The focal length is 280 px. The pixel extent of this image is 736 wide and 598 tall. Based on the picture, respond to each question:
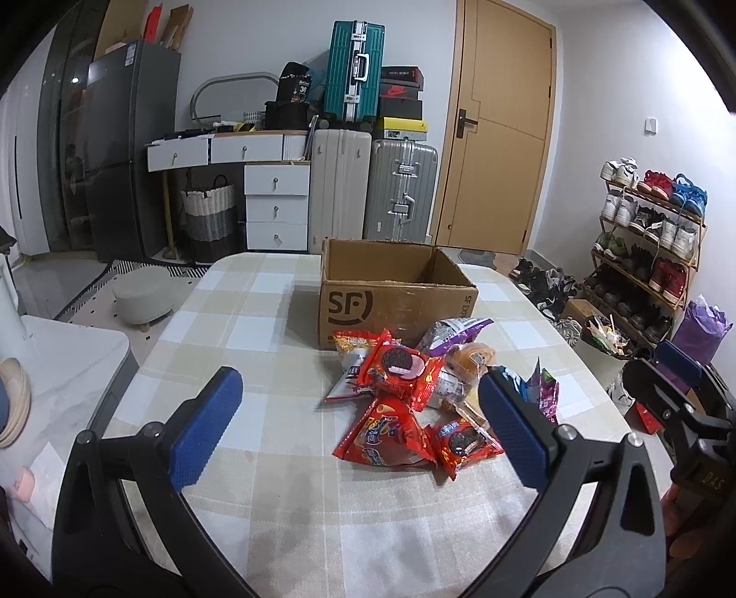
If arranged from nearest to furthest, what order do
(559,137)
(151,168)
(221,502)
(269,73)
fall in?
(221,502) < (151,168) < (269,73) < (559,137)

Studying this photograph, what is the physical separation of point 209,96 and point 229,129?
518 mm

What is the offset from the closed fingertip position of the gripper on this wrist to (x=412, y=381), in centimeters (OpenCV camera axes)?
(5.1, 5.5, 13.0)

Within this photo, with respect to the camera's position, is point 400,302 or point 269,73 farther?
point 269,73

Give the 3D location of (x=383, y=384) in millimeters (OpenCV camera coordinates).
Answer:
(23, 95, 268)

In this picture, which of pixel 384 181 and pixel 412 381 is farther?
pixel 384 181

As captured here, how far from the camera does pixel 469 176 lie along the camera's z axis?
6.185 feet

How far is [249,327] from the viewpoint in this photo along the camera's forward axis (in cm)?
40.4

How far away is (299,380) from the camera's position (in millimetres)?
329

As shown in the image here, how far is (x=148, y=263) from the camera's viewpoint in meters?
1.440

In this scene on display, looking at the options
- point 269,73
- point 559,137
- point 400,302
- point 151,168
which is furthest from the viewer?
point 559,137

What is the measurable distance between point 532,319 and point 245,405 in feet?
1.745

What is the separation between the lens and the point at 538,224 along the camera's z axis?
6.786 ft

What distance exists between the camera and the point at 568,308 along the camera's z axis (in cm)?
119.0

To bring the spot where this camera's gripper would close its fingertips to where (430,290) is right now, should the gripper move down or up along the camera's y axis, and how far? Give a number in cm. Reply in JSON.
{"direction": "up", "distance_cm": 3.2}

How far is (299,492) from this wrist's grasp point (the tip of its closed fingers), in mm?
175

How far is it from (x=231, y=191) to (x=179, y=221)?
434 mm

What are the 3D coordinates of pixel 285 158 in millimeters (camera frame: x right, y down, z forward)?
(-381, -670, 1316)

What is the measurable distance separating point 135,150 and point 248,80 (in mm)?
844

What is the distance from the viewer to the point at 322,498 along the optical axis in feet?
0.657

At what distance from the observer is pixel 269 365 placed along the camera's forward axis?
0.343 m

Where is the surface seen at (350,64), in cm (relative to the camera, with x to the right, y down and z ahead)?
(-4.9, -113.9, 110.4)

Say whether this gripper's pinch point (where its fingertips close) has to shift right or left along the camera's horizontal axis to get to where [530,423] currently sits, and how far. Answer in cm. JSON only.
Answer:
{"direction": "right", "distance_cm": 5.2}

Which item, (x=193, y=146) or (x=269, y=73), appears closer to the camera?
(x=193, y=146)

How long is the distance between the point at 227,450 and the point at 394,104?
162.9cm

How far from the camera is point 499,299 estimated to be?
56.0 cm

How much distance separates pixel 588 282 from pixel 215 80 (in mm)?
2739
